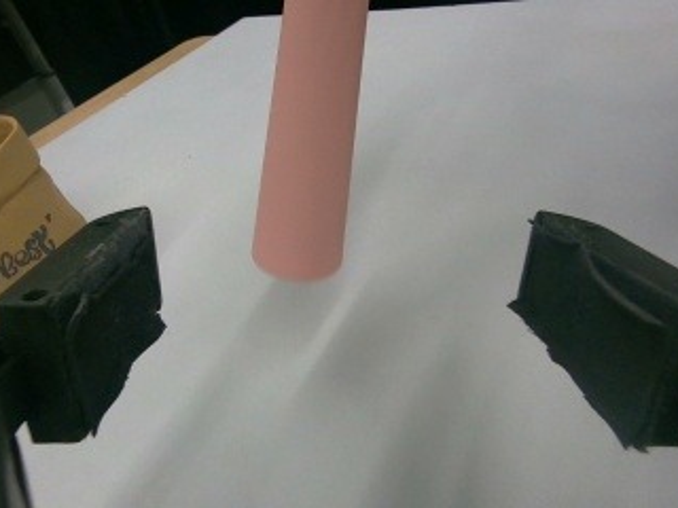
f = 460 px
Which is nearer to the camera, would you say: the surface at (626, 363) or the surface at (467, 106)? The surface at (626, 363)
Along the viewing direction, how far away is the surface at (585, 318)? 0.09m
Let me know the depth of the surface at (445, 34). 0.40m
